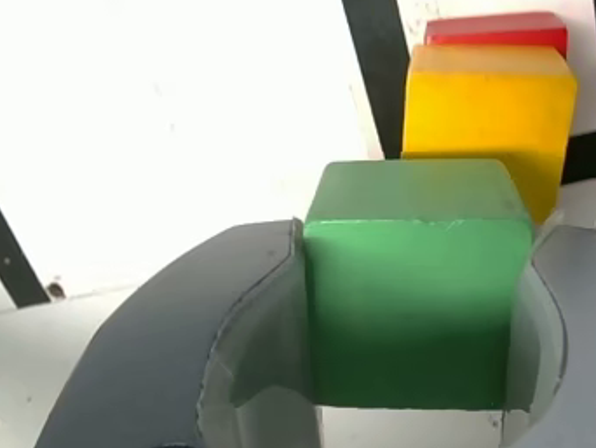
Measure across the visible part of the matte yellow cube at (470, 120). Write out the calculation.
Actual size: about 3.7 cm
Endpoints: (407, 108), (566, 139)
Size in the image = sqrt((566 - 407)^2 + (139 - 108)^2) = 162 px
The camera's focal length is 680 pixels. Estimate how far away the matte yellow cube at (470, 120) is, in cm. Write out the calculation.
Distance = focal length * actual size / size in the image = 680 * 3.7 / 162 = 15.5 cm
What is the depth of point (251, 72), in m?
0.251
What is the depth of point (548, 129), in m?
0.156
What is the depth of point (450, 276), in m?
0.114
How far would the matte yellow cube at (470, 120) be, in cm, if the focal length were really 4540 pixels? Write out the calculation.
Distance = focal length * actual size / size in the image = 4540 * 3.7 / 162 = 103.7 cm
